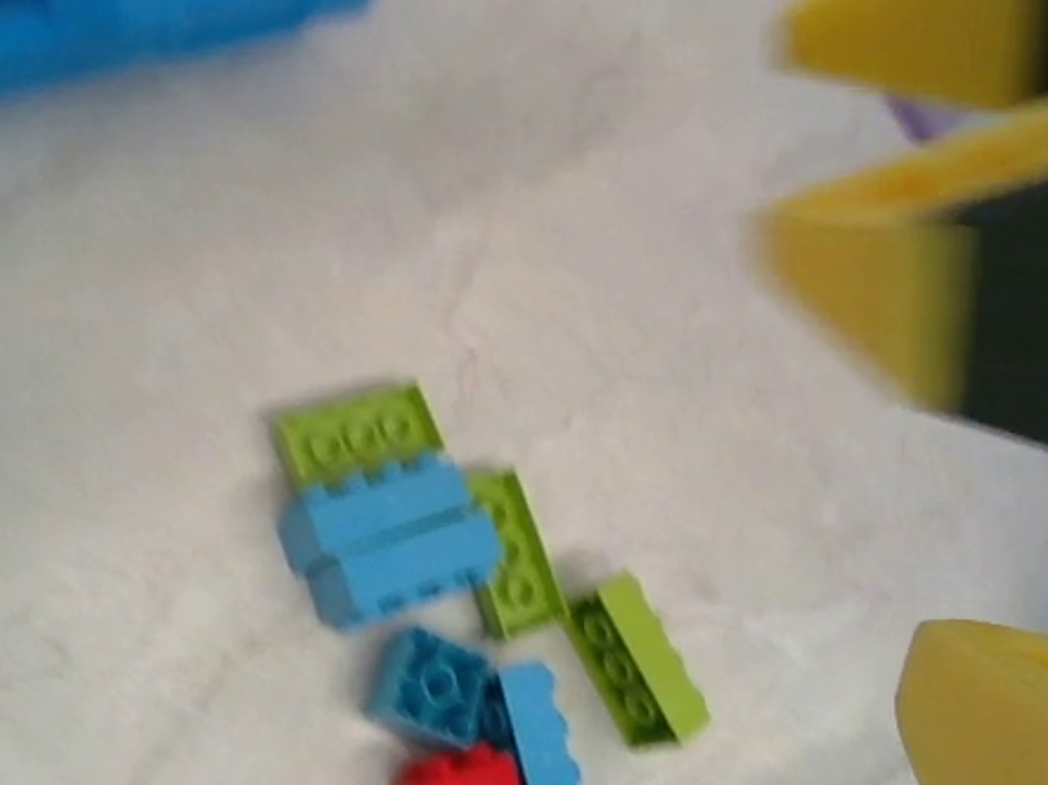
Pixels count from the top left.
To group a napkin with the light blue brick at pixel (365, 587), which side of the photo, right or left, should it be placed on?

left

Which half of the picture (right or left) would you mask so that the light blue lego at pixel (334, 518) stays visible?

right

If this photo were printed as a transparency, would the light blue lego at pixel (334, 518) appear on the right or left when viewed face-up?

left

